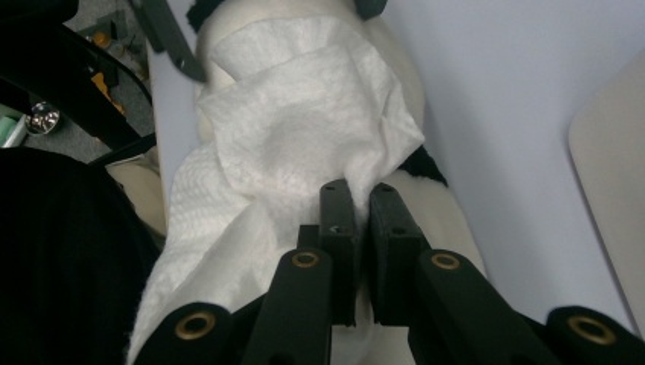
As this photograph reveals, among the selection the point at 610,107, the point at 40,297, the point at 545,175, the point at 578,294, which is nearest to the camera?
the point at 610,107

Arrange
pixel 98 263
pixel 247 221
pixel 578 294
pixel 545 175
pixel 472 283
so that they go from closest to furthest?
pixel 472 283
pixel 247 221
pixel 578 294
pixel 545 175
pixel 98 263

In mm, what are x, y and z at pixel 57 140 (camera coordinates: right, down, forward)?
(-937, -153, 1161)

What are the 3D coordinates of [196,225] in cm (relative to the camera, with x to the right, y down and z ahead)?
(-5.2, 1.8, 13.8)

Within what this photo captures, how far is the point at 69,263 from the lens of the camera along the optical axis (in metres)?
0.31

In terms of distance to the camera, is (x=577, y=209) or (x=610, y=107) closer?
(x=610, y=107)

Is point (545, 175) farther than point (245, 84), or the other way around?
point (545, 175)

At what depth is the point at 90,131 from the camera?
21.00 inches

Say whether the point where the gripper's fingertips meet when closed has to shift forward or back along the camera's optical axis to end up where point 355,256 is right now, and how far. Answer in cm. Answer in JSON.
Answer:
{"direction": "back", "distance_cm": 3.1}

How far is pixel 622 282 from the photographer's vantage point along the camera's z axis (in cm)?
19.7

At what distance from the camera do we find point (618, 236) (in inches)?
7.66

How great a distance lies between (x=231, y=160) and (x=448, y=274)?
9.0 centimetres

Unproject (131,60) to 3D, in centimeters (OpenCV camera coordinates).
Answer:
(-63.6, -41.4, 109.7)

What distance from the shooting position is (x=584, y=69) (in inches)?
9.76

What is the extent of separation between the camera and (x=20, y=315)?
0.885 feet

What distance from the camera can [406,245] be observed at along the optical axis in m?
0.08

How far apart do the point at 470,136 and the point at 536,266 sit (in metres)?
0.10

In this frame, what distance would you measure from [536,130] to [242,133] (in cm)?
22.1

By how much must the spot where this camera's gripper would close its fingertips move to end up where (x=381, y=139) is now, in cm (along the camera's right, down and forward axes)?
(1.2, -2.4, 0.6)

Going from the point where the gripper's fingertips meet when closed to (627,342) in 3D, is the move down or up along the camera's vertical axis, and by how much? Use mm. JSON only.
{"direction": "down", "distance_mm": 17}

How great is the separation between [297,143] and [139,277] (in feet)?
0.99

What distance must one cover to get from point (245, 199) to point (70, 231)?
29.1 centimetres

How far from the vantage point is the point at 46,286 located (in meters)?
0.29

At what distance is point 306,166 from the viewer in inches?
4.65

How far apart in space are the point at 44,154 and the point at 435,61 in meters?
0.43

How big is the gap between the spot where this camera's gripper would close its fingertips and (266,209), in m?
0.03

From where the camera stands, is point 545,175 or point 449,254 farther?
point 545,175
